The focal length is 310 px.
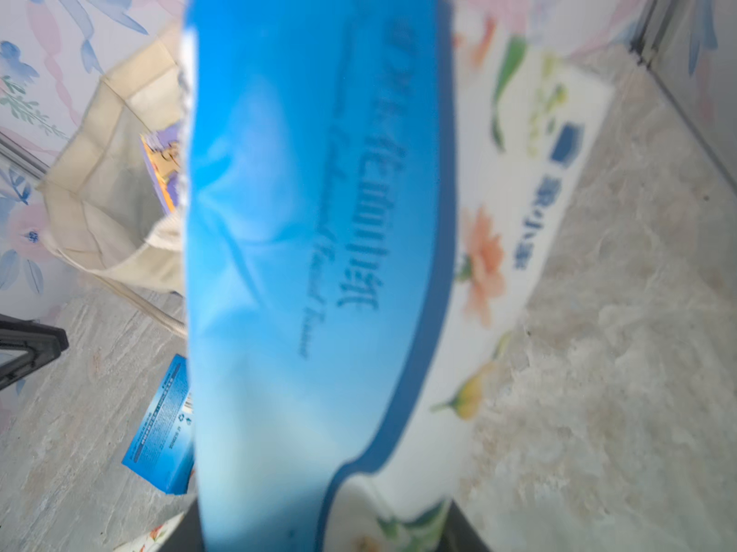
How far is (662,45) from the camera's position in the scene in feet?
1.666

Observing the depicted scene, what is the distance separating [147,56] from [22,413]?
63.6 centimetres

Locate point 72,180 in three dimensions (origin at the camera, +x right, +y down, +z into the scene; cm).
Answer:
(-30.5, -9.2, 28.3)

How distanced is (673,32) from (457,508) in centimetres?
68.6

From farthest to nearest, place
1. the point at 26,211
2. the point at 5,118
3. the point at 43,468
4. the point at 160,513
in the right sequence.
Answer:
the point at 26,211
the point at 5,118
the point at 43,468
the point at 160,513

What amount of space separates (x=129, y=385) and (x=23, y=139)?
0.601 m

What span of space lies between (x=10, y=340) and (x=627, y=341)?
0.512 m

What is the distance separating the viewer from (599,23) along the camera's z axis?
0.517 m

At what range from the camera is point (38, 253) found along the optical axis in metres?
0.645

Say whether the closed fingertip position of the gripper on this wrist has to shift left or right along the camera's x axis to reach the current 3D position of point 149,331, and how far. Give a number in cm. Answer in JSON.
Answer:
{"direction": "left", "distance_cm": 37.6}

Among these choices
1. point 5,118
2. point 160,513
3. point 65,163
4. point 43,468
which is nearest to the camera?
point 65,163

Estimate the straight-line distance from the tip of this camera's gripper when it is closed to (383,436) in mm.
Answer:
42

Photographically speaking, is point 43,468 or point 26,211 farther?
point 26,211

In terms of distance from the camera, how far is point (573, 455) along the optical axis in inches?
12.08

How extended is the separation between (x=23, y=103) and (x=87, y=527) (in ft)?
2.401

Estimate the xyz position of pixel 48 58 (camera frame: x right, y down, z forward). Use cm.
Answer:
(-56.3, -36.0, 47.7)

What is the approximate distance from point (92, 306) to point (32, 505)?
0.321 meters

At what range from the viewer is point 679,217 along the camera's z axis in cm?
37.3

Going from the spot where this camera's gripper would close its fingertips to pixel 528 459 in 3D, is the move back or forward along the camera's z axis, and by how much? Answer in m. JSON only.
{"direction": "forward", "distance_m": 0.217}

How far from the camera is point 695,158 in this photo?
0.397 metres

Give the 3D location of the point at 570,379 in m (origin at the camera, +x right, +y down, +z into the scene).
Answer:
(0.196, 0.095, 0.332)

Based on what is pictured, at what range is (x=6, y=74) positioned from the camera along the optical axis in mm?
491

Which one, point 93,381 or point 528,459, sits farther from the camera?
point 93,381

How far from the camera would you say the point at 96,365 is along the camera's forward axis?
501 mm

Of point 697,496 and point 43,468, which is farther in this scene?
point 43,468

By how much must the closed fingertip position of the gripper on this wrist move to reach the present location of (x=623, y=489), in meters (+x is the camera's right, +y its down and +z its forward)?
(0.223, 0.117, 0.195)

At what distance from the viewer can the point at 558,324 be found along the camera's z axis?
0.356 meters
